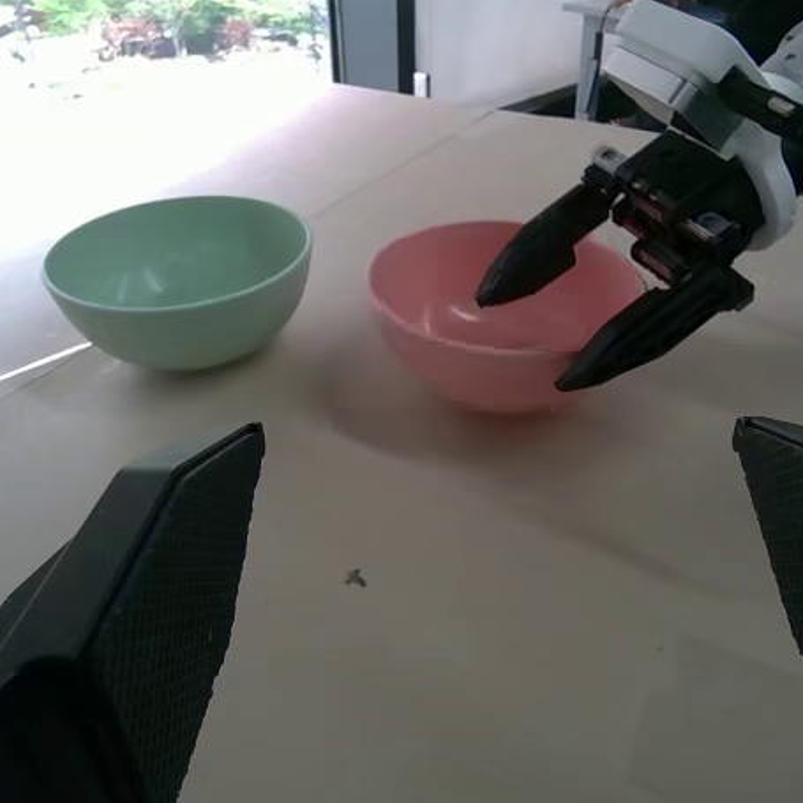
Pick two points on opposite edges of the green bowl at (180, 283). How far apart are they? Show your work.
True span: about 12.3 cm
Edge pixels: (51, 290), (306, 278)
Span in pixels = sqrt((306 - 51)^2 + (290 - 278)^2) = 255 px
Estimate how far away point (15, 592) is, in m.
0.064
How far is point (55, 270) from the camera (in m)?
0.342
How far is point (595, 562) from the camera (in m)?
0.249
